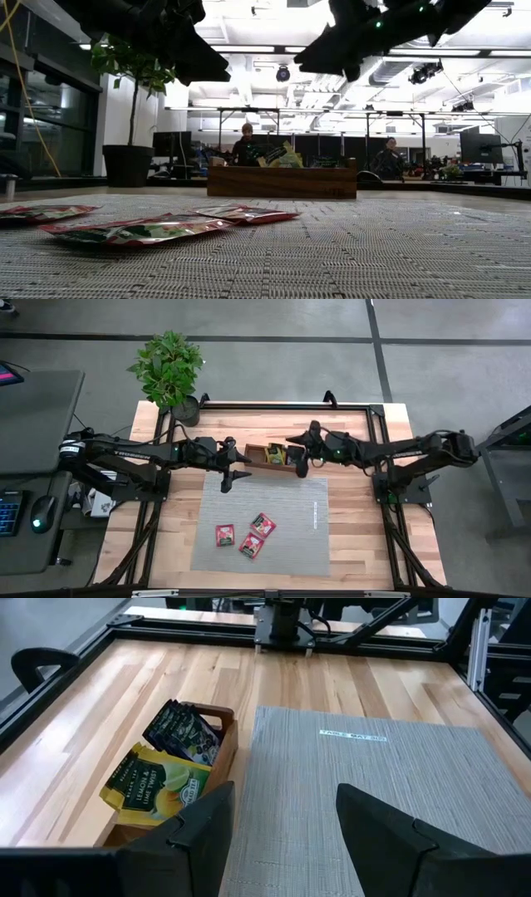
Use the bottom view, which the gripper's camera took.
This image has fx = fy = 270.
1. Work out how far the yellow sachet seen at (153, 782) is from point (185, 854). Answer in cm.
Around 20.7 cm.
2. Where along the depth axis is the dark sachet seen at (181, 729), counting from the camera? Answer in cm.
It's 30.5 cm away.
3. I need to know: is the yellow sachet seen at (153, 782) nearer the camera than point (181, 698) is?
Yes.
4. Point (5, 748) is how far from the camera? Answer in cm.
Maybe 35.2 cm.
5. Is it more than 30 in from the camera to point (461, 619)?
No.
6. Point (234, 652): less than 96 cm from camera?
Yes.
